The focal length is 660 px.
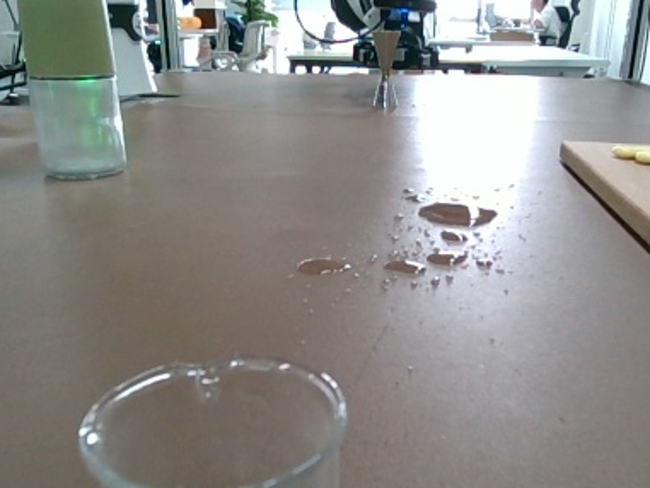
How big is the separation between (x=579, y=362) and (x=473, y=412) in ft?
0.204

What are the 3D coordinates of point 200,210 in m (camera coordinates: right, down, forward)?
(-0.089, -0.023, 0.485)

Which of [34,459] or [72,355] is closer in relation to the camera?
[34,459]

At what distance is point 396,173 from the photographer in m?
0.608

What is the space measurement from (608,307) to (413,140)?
48.3cm

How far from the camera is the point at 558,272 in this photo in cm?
36.0

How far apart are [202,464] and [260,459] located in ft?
0.049

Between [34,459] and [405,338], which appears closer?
[34,459]

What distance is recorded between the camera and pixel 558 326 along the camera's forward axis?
0.292 metres

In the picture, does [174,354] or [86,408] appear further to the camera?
[174,354]

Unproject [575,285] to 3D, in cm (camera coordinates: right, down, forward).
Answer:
(13.3, 2.2, 34.0)

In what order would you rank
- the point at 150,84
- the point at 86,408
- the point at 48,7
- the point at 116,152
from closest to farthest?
the point at 86,408 < the point at 48,7 < the point at 116,152 < the point at 150,84

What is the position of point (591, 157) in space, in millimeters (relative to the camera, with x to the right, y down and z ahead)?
(238, -77, 580)

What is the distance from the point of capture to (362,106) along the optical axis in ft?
3.538

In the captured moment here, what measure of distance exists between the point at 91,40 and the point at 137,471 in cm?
49.0

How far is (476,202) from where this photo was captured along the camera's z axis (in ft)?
1.659

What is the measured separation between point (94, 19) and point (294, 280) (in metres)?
0.329

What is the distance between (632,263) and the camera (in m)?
0.371

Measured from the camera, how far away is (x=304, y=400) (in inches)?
6.61

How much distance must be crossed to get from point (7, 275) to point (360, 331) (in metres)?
0.199

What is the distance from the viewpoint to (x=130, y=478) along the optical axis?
0.133 meters

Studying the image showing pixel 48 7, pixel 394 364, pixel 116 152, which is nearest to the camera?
pixel 394 364

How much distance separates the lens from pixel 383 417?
0.739 feet
